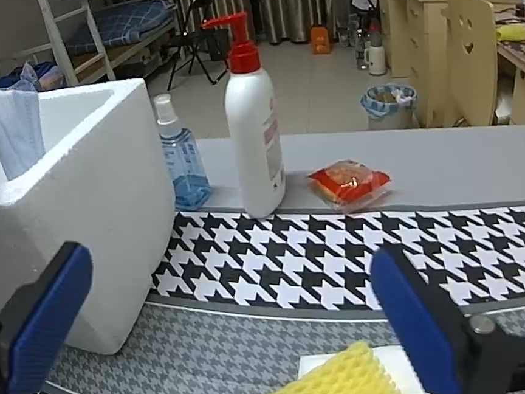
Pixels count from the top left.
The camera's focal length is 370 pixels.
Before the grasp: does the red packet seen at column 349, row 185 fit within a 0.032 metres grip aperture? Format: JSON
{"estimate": false}
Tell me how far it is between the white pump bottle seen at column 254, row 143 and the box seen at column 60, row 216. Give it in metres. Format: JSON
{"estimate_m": 0.184}
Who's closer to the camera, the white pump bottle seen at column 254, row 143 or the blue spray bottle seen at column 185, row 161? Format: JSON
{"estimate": "white pump bottle"}
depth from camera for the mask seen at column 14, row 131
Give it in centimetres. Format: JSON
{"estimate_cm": 21.6}
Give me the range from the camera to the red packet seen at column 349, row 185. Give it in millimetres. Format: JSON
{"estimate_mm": 356}
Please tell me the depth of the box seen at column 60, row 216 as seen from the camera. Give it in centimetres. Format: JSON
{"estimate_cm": 20.4}
